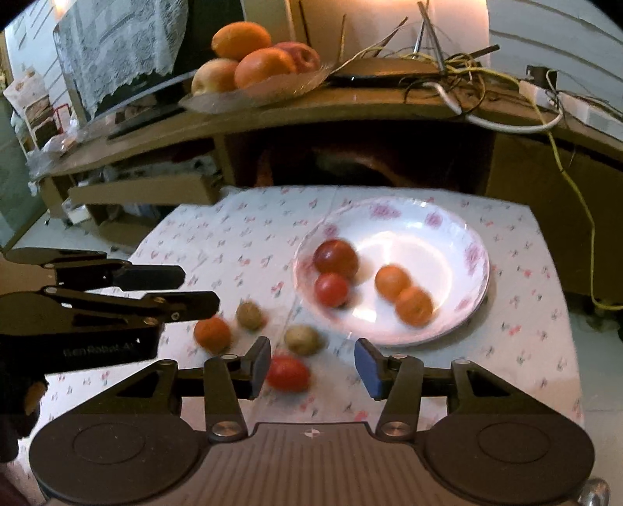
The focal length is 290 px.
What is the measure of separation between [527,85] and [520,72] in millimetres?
101

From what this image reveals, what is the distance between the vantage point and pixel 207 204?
0.447 metres

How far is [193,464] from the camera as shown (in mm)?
40

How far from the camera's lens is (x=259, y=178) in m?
0.470

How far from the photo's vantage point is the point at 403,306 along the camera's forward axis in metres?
0.216

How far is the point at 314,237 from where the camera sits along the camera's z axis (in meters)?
0.298

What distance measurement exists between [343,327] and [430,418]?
9.7cm

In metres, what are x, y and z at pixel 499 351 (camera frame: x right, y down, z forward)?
(0.154, 0.065, 0.198)

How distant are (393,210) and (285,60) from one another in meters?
0.243

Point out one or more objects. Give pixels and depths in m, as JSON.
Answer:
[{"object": "plate", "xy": [472, 249], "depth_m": 0.245}, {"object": "cherry-print cloth", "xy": [241, 237], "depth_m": 0.370}]

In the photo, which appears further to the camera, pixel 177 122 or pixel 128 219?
pixel 128 219

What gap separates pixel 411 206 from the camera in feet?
0.992

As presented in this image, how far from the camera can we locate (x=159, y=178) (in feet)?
1.501

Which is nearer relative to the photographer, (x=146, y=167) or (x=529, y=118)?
(x=529, y=118)

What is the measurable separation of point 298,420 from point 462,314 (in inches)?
5.88

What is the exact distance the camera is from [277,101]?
1.135ft

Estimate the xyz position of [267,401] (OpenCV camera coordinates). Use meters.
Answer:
(-0.037, 0.103, 0.214)

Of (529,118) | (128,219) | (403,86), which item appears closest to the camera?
(529,118)
